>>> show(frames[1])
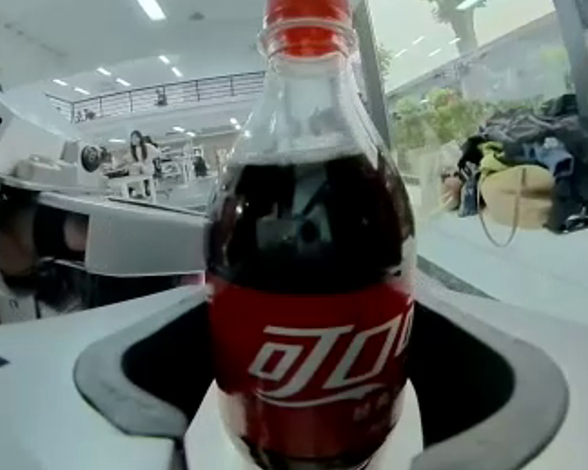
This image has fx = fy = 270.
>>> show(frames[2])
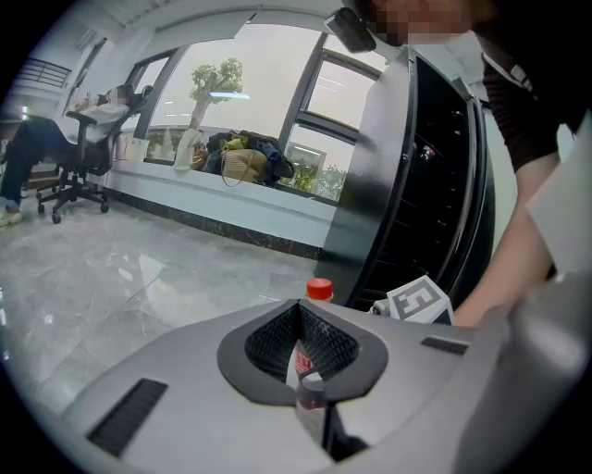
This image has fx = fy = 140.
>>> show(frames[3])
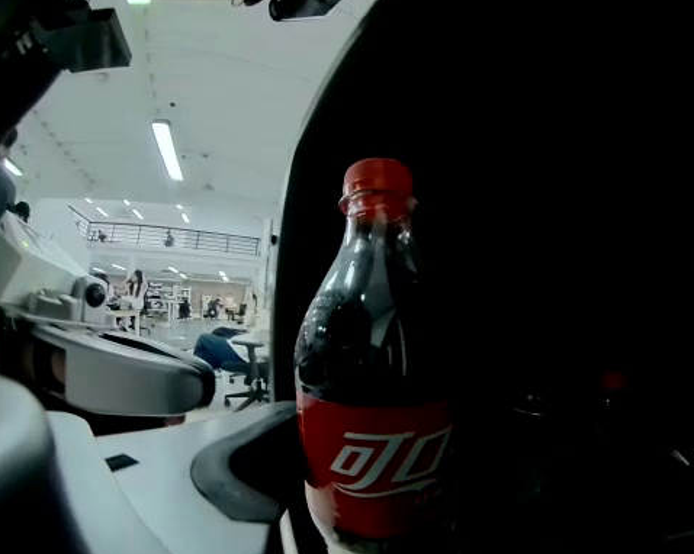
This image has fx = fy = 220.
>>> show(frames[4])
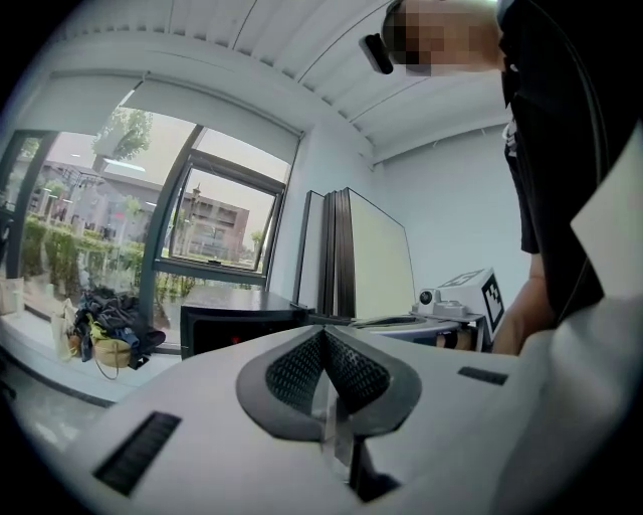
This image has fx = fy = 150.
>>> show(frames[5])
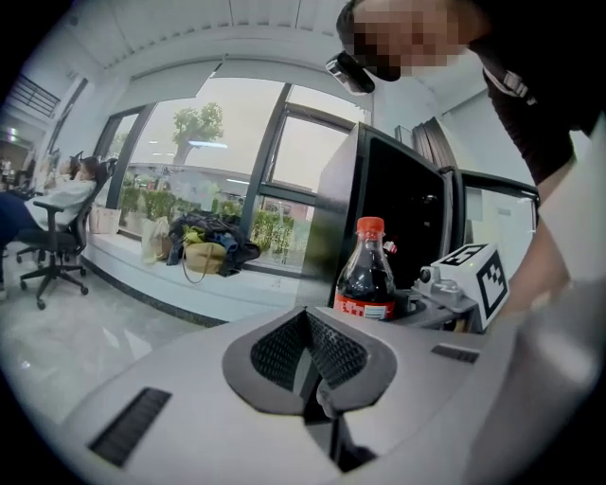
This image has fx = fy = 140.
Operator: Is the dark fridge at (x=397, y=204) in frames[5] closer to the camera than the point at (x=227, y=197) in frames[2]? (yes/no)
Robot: Yes.
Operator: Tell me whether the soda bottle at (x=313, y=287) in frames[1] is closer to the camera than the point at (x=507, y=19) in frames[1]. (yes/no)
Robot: Yes.
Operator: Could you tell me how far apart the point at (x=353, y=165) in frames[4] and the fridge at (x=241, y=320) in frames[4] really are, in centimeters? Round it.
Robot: ~177 cm.
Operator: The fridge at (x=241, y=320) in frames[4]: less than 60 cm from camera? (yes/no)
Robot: Yes.
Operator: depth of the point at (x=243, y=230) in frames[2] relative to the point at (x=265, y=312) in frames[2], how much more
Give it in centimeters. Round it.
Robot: ~79 cm.
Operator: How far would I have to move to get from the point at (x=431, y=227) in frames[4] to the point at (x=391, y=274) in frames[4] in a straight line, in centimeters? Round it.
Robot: ~70 cm.
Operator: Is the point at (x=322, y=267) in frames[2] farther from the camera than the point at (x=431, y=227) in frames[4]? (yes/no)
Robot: No.
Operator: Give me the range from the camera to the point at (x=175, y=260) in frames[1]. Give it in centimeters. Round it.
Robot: ~13 cm.
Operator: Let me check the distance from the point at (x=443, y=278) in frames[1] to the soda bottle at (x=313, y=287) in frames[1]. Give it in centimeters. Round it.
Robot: ~134 cm.
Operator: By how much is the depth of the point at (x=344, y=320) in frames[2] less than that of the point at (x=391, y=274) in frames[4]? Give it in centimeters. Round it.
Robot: 97 cm.
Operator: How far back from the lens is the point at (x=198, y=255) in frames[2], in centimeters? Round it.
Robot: ~59 cm.
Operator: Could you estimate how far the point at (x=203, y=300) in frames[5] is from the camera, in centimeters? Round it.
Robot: ~76 cm.
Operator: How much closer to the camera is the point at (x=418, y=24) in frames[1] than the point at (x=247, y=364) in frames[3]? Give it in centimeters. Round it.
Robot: 41 cm.
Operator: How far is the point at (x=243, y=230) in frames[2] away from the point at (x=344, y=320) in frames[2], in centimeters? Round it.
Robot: ~89 cm.
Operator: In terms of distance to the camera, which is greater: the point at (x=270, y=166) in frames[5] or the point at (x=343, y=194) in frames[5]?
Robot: The point at (x=270, y=166) in frames[5].
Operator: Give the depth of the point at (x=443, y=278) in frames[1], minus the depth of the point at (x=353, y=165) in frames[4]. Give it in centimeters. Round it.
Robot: -33 cm.
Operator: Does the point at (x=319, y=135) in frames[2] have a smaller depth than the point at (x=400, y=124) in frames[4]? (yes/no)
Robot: Yes.
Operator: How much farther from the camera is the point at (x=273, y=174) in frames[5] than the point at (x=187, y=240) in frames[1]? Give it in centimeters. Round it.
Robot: 99 cm.
